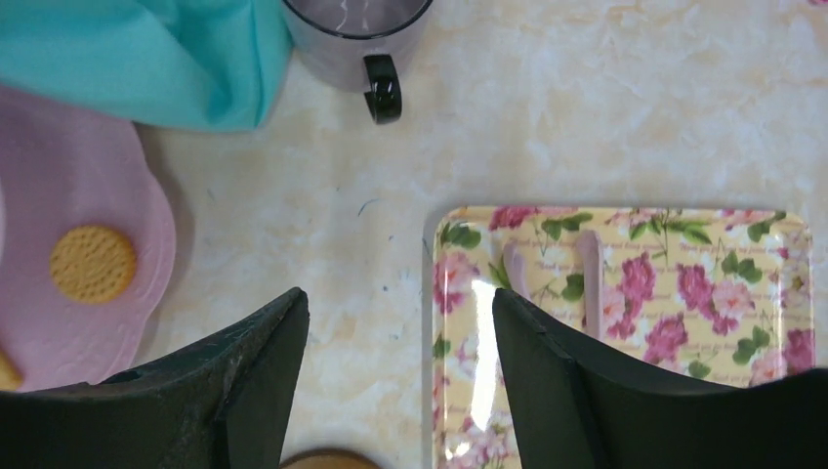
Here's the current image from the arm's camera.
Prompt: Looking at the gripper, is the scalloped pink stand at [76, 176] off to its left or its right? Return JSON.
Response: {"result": "left"}

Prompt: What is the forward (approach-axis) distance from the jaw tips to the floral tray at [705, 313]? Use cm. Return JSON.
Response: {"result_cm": 8.1}

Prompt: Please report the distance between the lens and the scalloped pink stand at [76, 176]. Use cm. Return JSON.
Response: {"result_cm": 26.3}

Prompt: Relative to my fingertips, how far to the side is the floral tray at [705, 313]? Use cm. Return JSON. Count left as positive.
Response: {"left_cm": -22.7}

